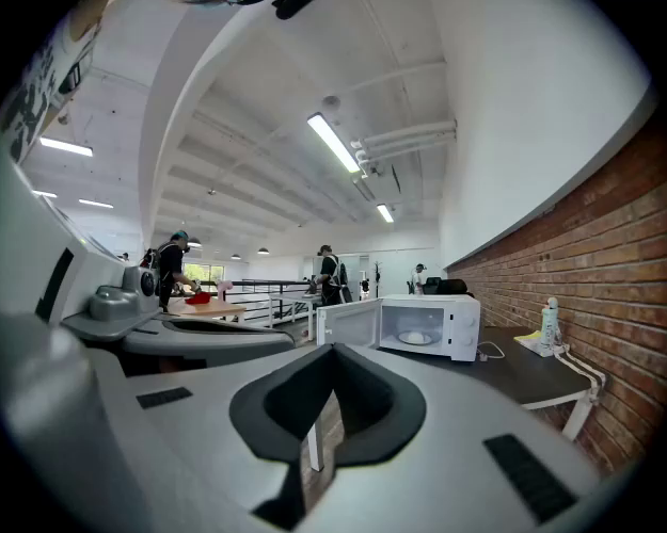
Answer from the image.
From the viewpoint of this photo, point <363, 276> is 18 feet away.
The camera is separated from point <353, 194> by 14 feet.
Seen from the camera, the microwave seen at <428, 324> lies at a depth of 2 feet.
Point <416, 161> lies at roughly 8 feet from the camera.
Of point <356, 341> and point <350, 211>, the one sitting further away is point <350, 211>.
